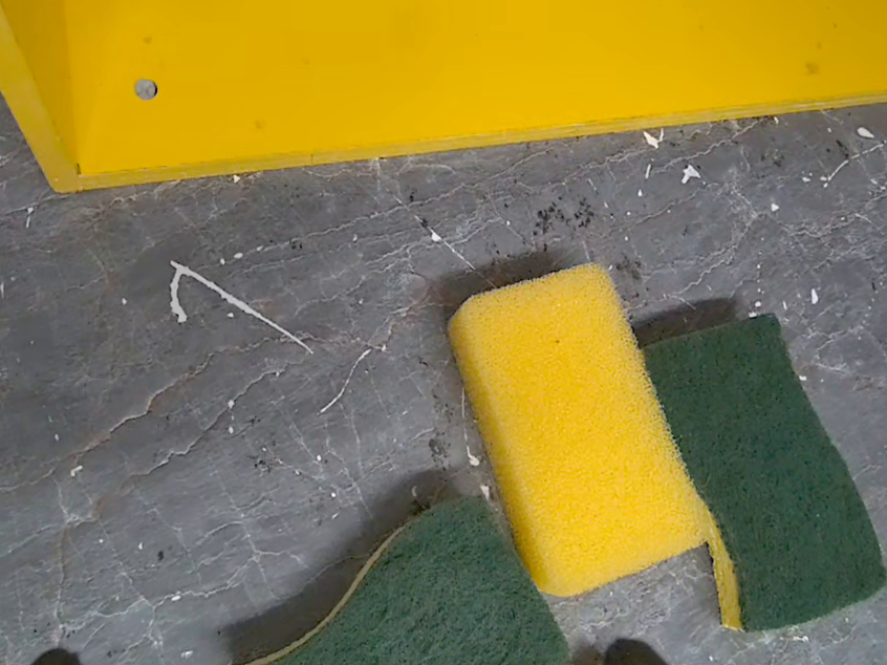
Prompt: The plain yellow rectangular foam sponge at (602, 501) would end up on which side, right or left, if the picture were turned through 180°?
Response: left

Prompt: A vertical line starts at the photo's centre and slides sideways. To reach a side edge without ever crossing the plain yellow rectangular foam sponge, which way should it slide, right or left?
Response: left

